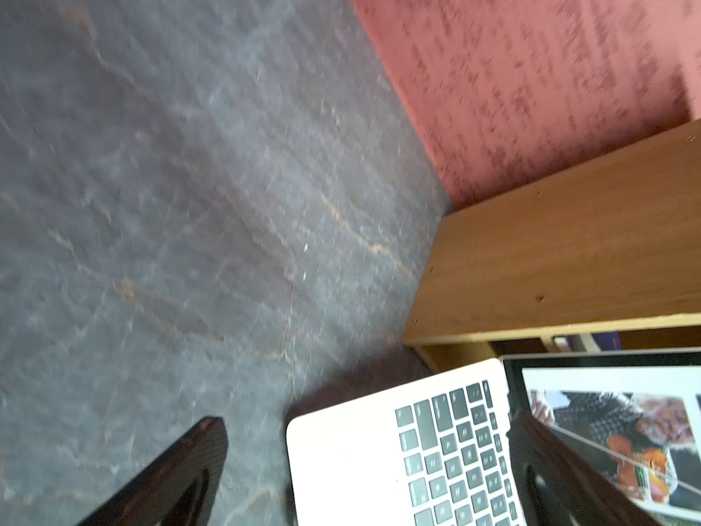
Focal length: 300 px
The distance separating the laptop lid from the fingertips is 0.270m.
